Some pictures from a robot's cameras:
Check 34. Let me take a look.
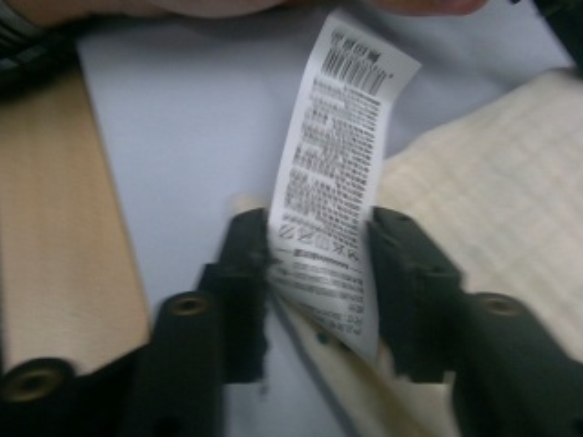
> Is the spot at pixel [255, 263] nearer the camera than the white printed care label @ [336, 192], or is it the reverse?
the spot at pixel [255, 263]
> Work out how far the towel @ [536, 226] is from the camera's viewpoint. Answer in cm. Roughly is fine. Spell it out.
twelve centimetres
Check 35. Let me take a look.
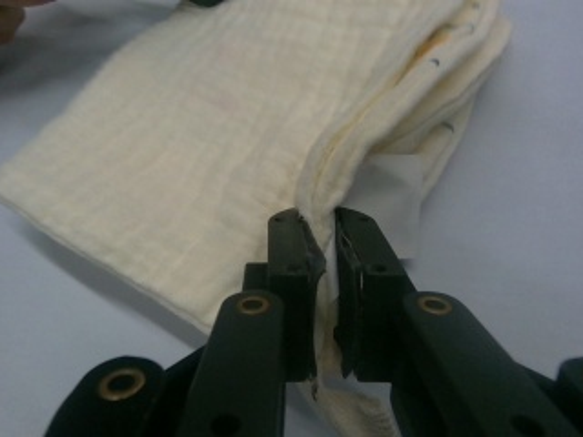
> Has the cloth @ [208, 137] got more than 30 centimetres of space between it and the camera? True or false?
false
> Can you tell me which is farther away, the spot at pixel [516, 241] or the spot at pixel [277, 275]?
the spot at pixel [516, 241]
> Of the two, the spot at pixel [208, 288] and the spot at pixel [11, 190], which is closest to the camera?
the spot at pixel [208, 288]
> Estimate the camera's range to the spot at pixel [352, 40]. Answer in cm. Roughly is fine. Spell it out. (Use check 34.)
eleven centimetres
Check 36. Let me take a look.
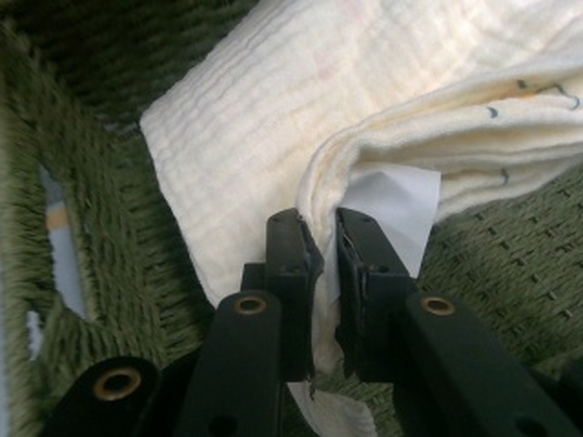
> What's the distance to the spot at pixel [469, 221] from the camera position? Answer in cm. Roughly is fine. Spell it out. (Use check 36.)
twenty-two centimetres
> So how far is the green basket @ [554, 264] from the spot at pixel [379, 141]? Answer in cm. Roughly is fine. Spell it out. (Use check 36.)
fifteen centimetres
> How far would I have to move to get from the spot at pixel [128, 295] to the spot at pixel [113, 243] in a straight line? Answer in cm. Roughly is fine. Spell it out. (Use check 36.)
three centimetres
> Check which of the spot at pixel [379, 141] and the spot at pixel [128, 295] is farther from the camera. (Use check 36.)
the spot at pixel [128, 295]
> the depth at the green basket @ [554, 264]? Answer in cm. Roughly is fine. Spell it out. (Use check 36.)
twenty-one centimetres
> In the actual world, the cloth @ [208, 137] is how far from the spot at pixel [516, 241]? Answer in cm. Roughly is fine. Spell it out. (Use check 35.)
twelve centimetres
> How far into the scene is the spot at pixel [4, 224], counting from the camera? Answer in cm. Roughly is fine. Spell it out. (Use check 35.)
seventeen centimetres
